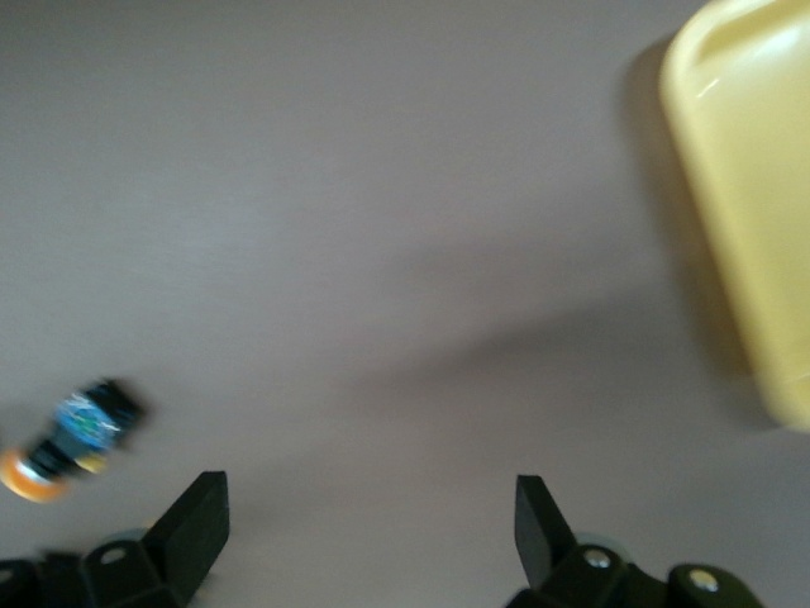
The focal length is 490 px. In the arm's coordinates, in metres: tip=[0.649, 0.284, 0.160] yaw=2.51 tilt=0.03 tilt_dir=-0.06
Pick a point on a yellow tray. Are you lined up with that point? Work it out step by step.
Yellow tray: at (754, 189)
Spot straight below the gripper: (394, 364)
Error right in the image ≈ 0.228 m
Error up in the image ≈ 0.111 m
Image right, in the arm's axes = (cos(yaw), sin(yaw)) = (cos(2.51), sin(2.51)) = (-0.807, 0.590)
Image up, in the arm's axes = (-sin(yaw), cos(yaw)) = (-0.590, -0.807)
Move = error right · image right + error up · image up = 0.228 · (-0.807, 0.590) + 0.111 · (-0.590, -0.807) = (-0.249, 0.045) m
Target = tip + move = (0.649, 0.284) + (-0.249, 0.045) = (0.400, 0.329) m
Distance to move = √((-0.249)² + 0.045²) = 0.253 m
Lined up (within 0.02 m)? 0.253 ≥ 0.02, so no
